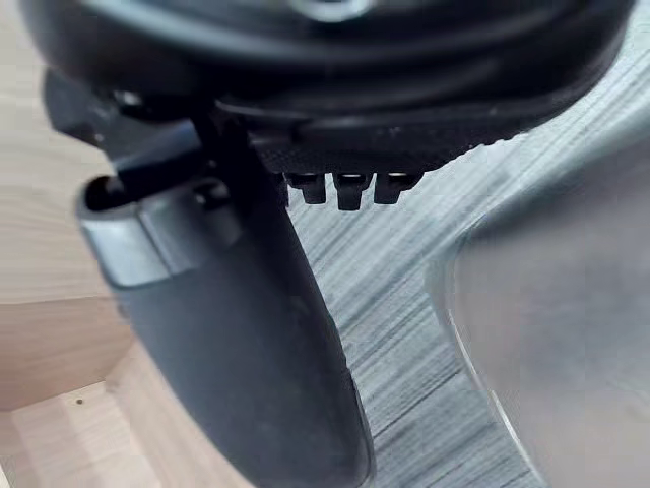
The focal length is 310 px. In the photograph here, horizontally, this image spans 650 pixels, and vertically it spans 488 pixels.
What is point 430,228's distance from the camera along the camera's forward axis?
57.2 centimetres

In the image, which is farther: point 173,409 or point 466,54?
point 173,409

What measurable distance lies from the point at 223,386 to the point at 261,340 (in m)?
0.01

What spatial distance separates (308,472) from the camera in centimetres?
6.8

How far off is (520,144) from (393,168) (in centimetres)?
55.3

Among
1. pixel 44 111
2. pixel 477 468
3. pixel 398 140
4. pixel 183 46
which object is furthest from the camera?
pixel 477 468

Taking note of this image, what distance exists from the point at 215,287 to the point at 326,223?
0.61 meters

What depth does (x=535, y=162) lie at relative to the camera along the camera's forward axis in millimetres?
506

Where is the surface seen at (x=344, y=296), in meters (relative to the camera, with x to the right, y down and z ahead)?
(0.029, 0.103, 0.645)

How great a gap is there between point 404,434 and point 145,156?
69.2 cm

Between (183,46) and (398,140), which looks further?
(398,140)

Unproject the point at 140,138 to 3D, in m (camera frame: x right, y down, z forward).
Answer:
(-0.027, -0.016, 0.044)

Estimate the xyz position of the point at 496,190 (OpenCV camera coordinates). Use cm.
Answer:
(28.5, -9.8, 52.9)

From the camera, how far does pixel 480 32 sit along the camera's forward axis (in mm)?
39

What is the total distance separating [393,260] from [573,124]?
0.36 metres

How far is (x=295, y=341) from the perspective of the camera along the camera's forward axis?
0.181 ft

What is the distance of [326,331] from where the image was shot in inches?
2.50

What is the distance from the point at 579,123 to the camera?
1.583 feet

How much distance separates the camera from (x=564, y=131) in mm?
491

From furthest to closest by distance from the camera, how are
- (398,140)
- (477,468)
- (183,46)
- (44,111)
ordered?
1. (477,468)
2. (44,111)
3. (398,140)
4. (183,46)

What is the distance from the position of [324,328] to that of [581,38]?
0.06 meters

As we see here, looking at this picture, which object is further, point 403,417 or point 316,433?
point 403,417

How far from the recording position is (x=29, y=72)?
0.30 m
